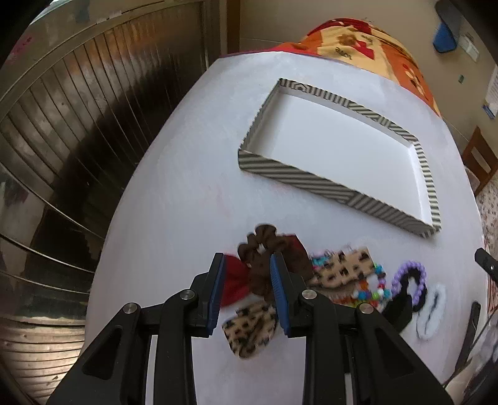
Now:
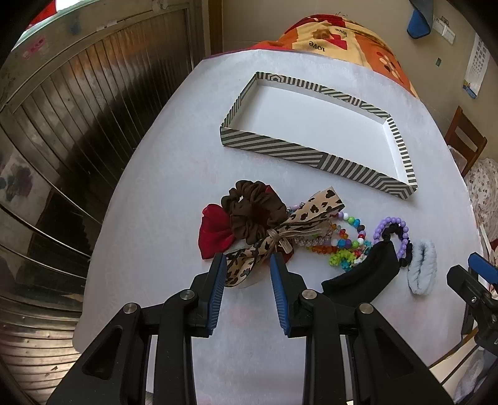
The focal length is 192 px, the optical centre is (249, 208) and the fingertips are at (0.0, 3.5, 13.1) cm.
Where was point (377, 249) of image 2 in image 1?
[395, 299]
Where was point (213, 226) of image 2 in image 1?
[227, 275]
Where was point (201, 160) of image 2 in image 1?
[214, 186]
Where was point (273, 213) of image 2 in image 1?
[297, 271]
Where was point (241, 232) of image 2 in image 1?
[260, 291]
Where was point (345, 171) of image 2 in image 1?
[373, 210]
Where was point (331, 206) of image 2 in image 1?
[363, 272]
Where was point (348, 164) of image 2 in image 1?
[377, 204]
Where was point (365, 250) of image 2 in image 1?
[383, 300]
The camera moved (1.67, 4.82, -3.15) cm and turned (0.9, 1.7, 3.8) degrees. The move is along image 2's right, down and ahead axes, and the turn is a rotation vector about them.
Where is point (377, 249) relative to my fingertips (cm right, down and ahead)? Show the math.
Match in image 1: (395, 299)
Lens distortion: too large to triangulate
Depth ≈ 18.3 cm
Right of the camera ≈ 15.0 cm
Down from the camera ≈ 4.8 cm
From the fingertips = (right, down, depth) − fingertips = (15.0, 4.8, 18.3) − (0.0, 3.5, 13.1) = (15.0, 1.3, 5.2) cm
Between the fingers? no
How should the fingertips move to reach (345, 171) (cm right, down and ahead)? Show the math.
Match in image 1: (373, 210)
Lens distortion: too large to triangulate
Depth ≈ 24.9 cm
Right of the camera ≈ 14.0 cm
Down from the camera ≈ -5.5 cm
From the fingertips = (right, down, depth) − fingertips = (14.0, -5.5, 24.9) − (0.0, 3.5, 13.1) = (14.0, -9.0, 11.8) cm
Between the fingers? no
